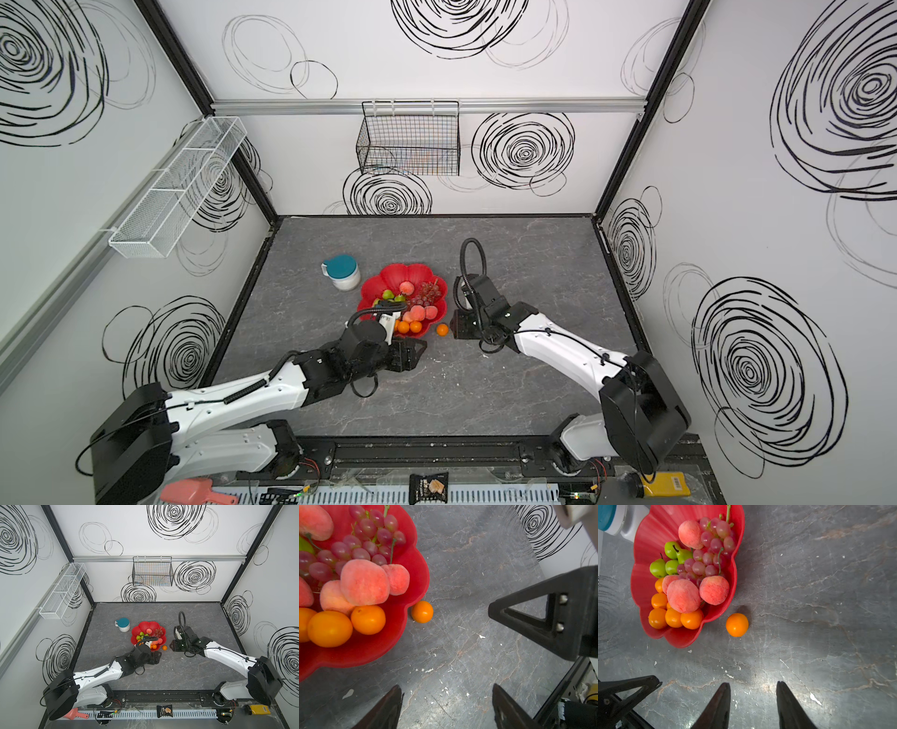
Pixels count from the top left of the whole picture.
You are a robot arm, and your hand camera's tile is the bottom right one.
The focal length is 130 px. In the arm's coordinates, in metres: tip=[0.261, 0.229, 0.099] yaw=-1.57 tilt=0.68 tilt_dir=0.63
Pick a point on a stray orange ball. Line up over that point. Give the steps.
Stray orange ball: at (737, 624)
Spot straight below the gripper: (778, 658)
Gap right in the image ≈ -0.051 m
Gap up in the image ≈ 0.044 m
Image right, in the arm's axes = (cos(yaw), sin(yaw)) = (cos(-1.57), sin(-1.57)) = (0.001, -1.000)
Image up, in the arm's axes = (-sin(yaw), cos(yaw)) = (1.000, 0.001)
Move = gap right · image right + gap up · image up = -0.051 · (0.001, -1.000) + 0.044 · (1.000, 0.001) = (0.044, 0.051) m
New position = tip + move = (0.261, 0.229) + (0.044, 0.051) = (0.305, 0.280) m
Distance to move = √(0.044² + 0.051²) = 0.067 m
Already lined up (within 0.02 m)? 0.067 ≥ 0.02, so no
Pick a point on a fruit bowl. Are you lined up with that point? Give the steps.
Fruit bowl: at (644, 544)
Spot straight below the gripper: (778, 658)
Gap right in the image ≈ -0.251 m
Gap up in the image ≈ 0.196 m
Image right, in the arm's axes = (cos(yaw), sin(yaw)) = (cos(-1.57), sin(-1.57)) = (0.001, -1.000)
Image up, in the arm's axes = (-sin(yaw), cos(yaw)) = (1.000, 0.001)
Move = gap right · image right + gap up · image up = -0.251 · (0.001, -1.000) + 0.196 · (1.000, 0.001) = (0.196, 0.251) m
New position = tip + move = (0.261, 0.229) + (0.196, 0.251) = (0.457, 0.480) m
Distance to move = √(0.196² + 0.251²) = 0.318 m
Lined up (within 0.02 m)? 0.318 ≥ 0.02, so no
